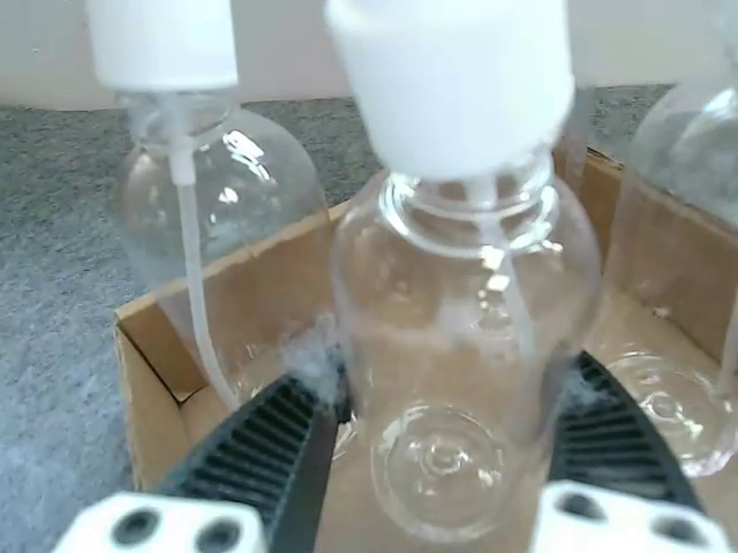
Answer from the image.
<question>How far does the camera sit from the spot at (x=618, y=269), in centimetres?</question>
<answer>The camera is 16.9 centimetres from the spot at (x=618, y=269).</answer>
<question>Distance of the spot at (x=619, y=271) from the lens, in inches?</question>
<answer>Looks like 6.7 inches.</answer>
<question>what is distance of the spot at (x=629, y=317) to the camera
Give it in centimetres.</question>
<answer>Roughly 16.6 centimetres from the viewpoint.</answer>
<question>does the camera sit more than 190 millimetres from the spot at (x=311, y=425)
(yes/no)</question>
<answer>no</answer>
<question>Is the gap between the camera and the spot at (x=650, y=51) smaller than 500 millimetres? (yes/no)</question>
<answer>yes</answer>
